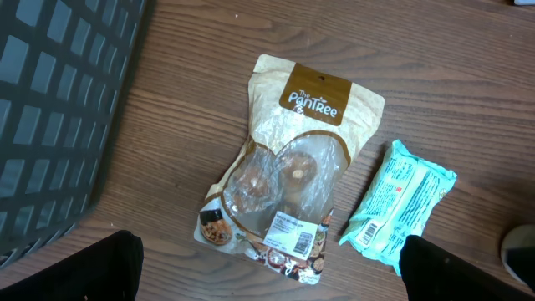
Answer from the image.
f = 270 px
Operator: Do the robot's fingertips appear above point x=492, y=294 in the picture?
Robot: yep
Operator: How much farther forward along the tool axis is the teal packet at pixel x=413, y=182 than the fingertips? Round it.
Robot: 0.17 meters
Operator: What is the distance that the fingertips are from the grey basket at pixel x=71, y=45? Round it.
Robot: 0.20 meters
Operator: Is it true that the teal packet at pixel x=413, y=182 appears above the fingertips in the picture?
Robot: yep
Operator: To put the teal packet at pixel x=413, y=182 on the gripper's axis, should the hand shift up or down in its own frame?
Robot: down
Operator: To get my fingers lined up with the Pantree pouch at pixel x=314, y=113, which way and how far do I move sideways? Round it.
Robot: right: 0.05 meters
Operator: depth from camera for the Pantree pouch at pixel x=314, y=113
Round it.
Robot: 0.28 meters
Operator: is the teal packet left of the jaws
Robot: nope
